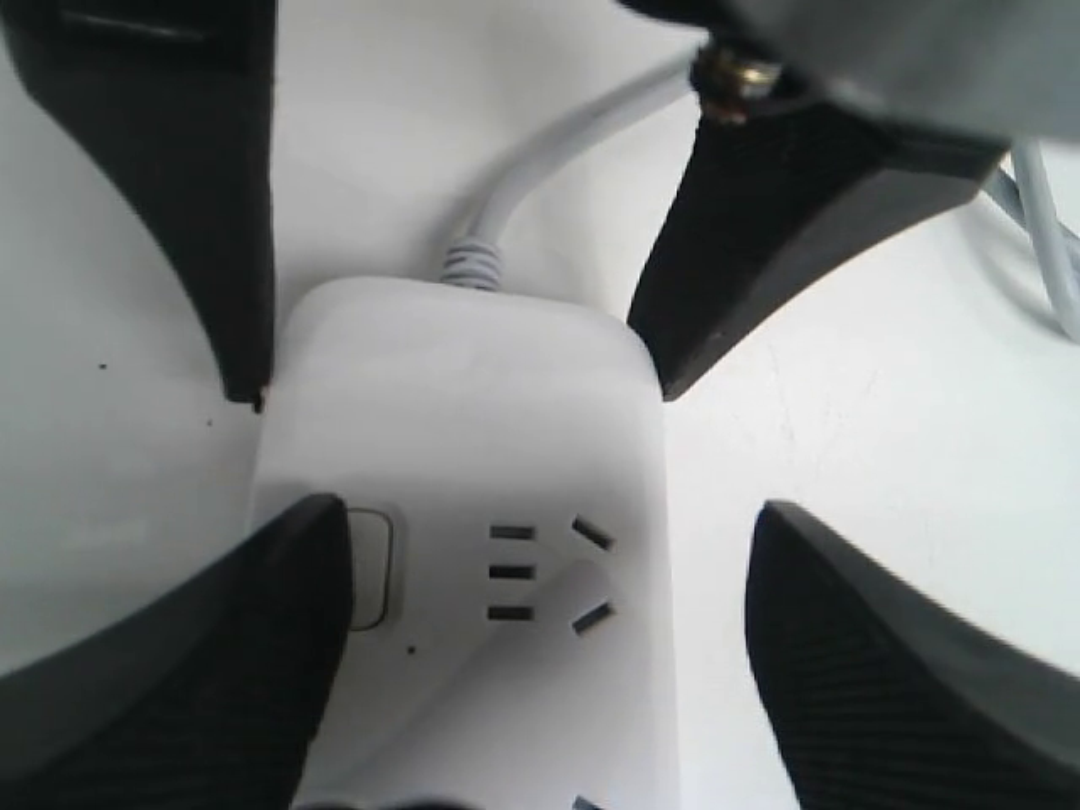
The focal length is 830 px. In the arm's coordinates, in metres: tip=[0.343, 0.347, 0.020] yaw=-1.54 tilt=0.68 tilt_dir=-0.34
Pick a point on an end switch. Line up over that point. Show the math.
End switch: pixel (375, 566)
Where the gripper would land: (517, 602)
Offset right in the image ≈ -0.024 m
Offset up in the image ≈ 0.006 m
Image right, in the arm's axes = (cos(yaw), sin(yaw)) = (cos(-1.54), sin(-1.54)) = (0.031, -1.000)
Image up, in the arm's axes = (-sin(yaw), cos(yaw)) = (1.000, 0.031)
Move = offset right × image right + offset up × image up = -0.024 × (0.031, -1.000) + 0.006 × (1.000, 0.031) = (0.005, 0.024) m
New position = tip + move = (0.343, 0.347) + (0.005, 0.024) = (0.348, 0.371) m
Length of the move = √(0.005² + 0.024²) = 0.025 m
Lined up before moving (within 0.02 m)? 0.025 ≥ 0.02, so no
